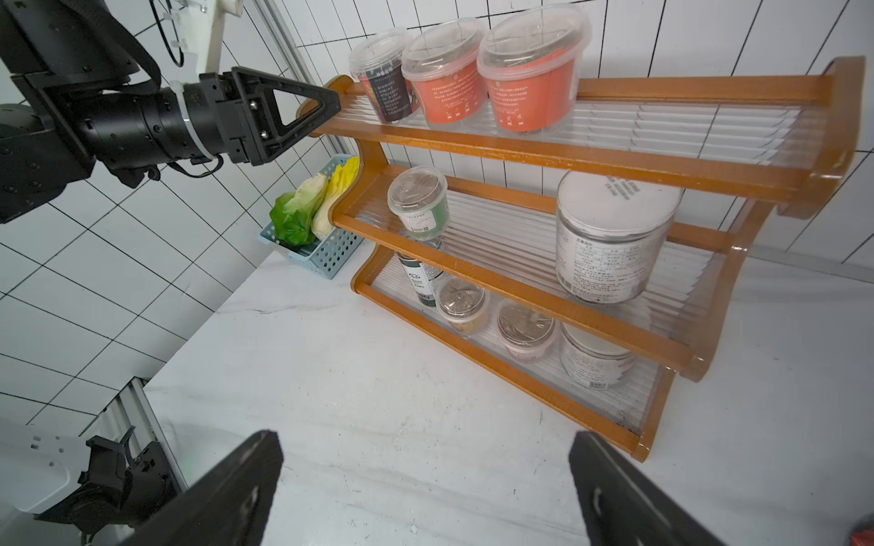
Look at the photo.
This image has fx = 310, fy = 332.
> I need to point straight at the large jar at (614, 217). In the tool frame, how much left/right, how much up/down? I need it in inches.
Go 5.5 in to the right and 0.8 in up.
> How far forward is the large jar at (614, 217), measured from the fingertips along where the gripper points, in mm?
Close to 160 mm.
